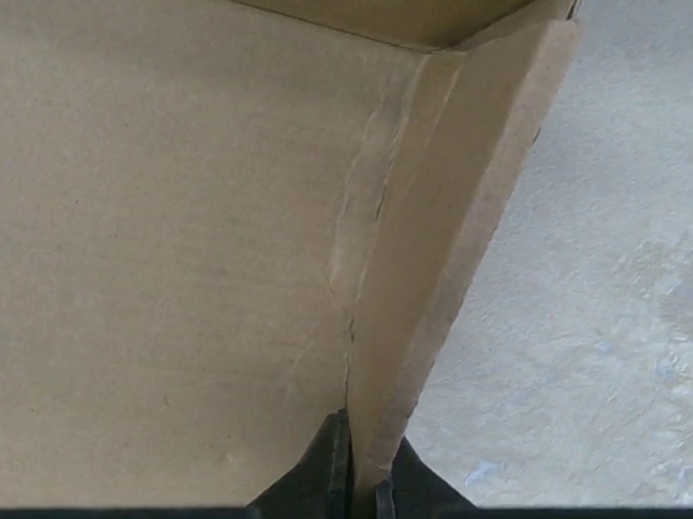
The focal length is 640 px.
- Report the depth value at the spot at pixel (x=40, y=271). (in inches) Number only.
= 5.3
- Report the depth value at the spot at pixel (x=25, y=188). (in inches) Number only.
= 5.2
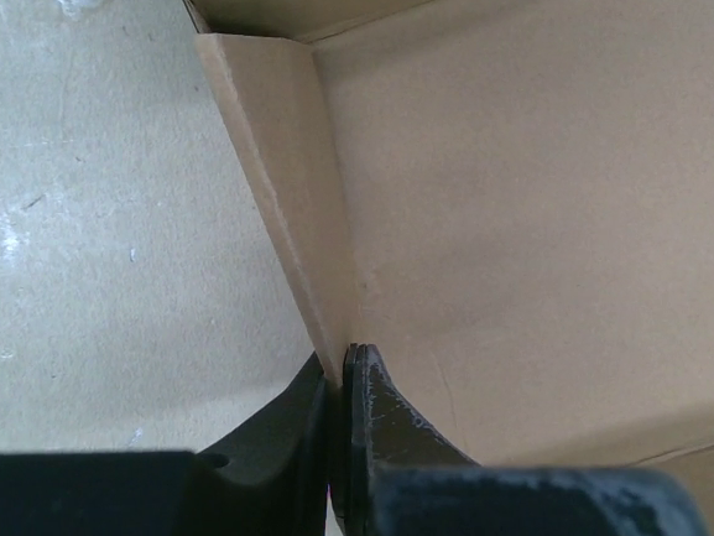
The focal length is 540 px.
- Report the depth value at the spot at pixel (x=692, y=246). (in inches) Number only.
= 7.5
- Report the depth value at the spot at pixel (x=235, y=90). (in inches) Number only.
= 4.2
